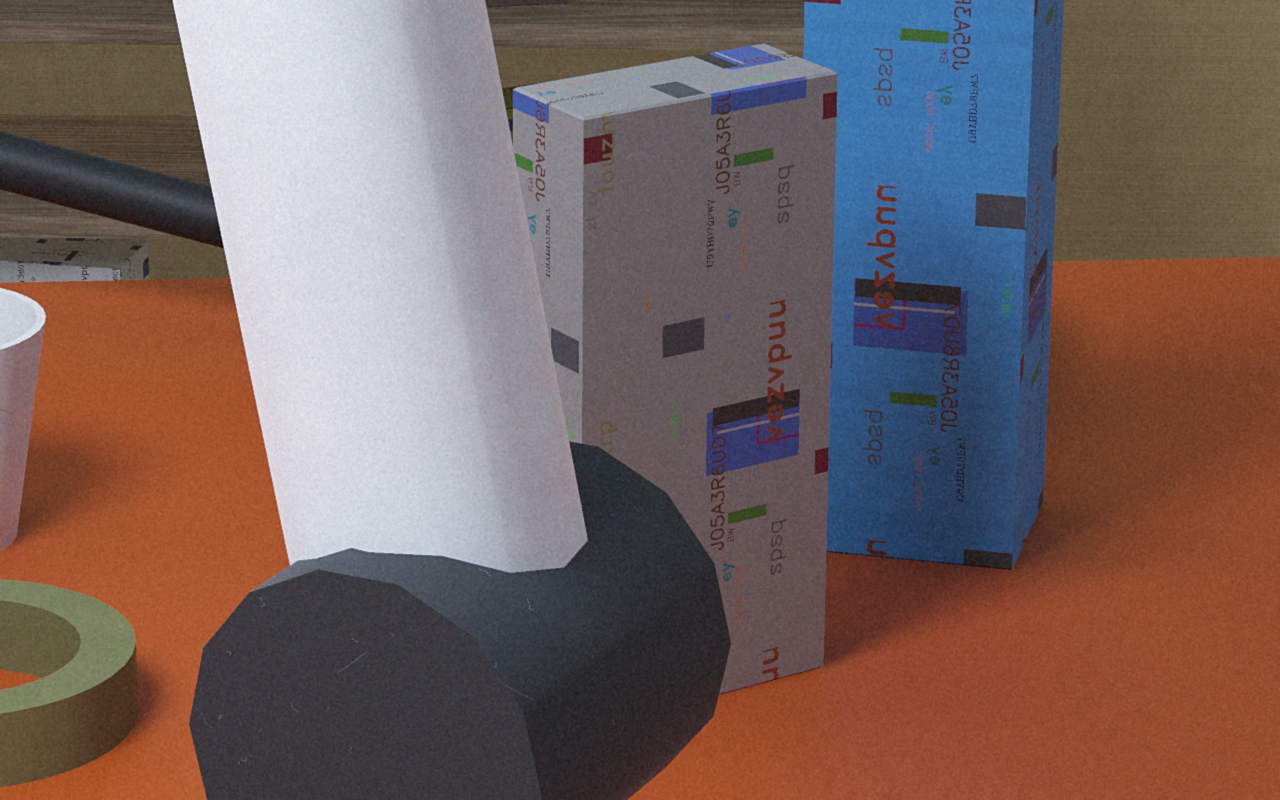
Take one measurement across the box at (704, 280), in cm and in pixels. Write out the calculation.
True size: about 20.2 cm
Opposite edges: (666, 61), (775, 679)
Size in the image = sqrt((775 - 666)^2 + (679 - 61)^2) = 628 px
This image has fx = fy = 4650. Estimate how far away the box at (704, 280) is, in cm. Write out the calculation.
Depth = focal length * true size / size in the image = 4650 * 20.2 / 628 = 149.6 cm
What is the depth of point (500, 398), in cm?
102.0
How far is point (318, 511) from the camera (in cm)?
102.6
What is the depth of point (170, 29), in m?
3.116
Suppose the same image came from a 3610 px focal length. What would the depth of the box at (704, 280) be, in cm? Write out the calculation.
Depth = focal length * true size / size in the image = 3610 * 20.2 / 628 = 116.1 cm
